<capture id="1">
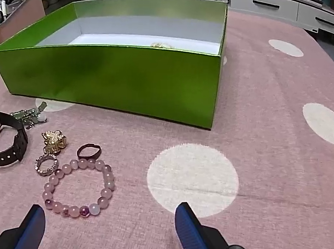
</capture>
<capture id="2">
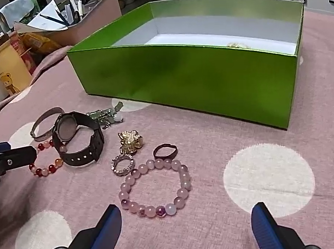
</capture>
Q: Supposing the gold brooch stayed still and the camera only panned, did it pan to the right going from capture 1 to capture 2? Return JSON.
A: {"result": "no"}
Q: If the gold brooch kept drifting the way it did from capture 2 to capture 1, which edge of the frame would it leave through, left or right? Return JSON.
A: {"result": "left"}
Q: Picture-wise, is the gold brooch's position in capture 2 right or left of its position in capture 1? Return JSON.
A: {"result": "right"}
